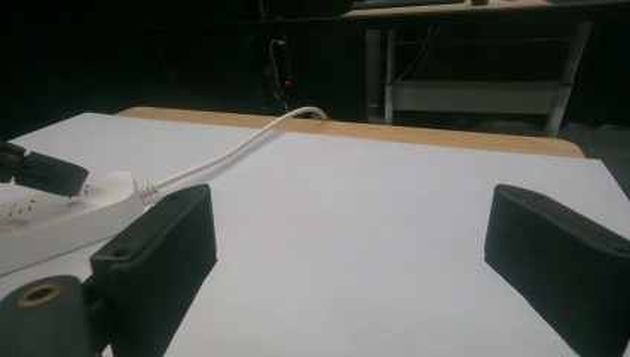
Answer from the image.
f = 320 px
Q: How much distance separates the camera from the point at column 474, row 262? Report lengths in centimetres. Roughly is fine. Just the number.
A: 23
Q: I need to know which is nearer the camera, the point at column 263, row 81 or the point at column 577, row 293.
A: point at column 577, row 293
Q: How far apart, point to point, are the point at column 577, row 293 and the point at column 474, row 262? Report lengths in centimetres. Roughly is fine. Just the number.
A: 17
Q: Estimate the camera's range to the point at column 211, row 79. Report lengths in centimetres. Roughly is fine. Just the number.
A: 160
